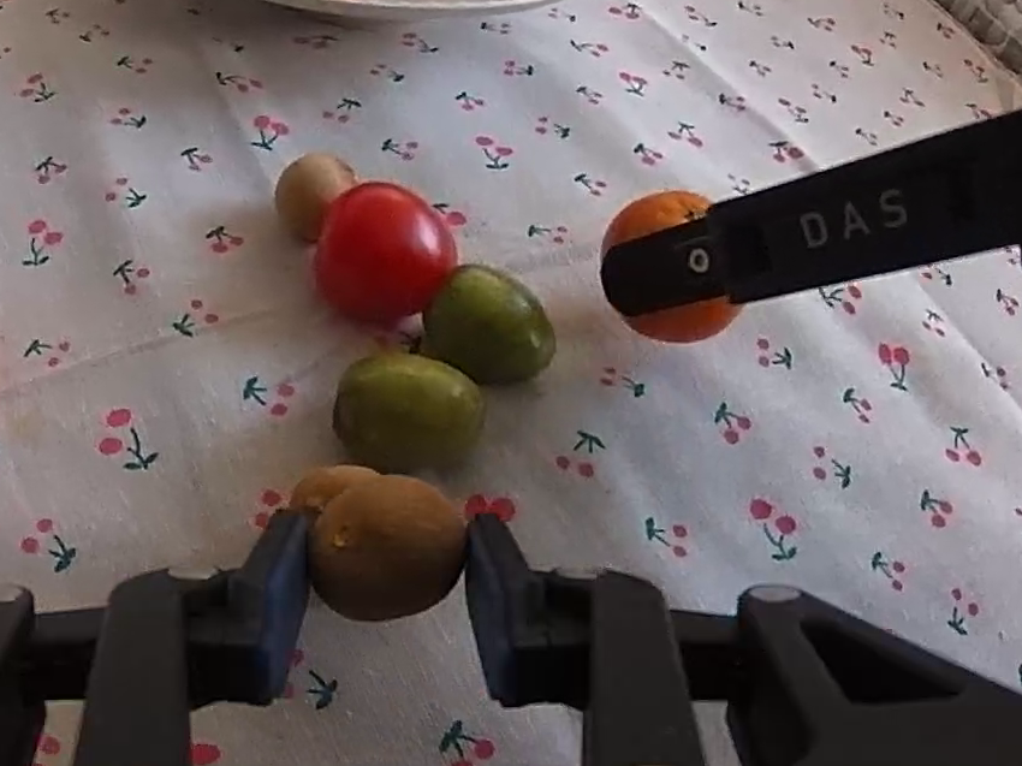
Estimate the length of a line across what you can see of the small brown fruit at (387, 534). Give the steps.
True span ≈ 2.3 cm
Edge pixels: (387, 475), (387, 619)
Span in the image = 619 - 475 = 144 px
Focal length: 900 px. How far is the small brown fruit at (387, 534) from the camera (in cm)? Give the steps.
Distance = focal length · true span / span in the image = 900 · 2.3 / 144 = 14.4 cm
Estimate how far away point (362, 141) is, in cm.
30.2
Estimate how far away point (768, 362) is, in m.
0.251
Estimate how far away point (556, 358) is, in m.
0.241
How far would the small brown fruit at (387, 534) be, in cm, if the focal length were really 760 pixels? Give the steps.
Distance = focal length · true span / span in the image = 760 · 2.3 / 144 = 12.1 cm
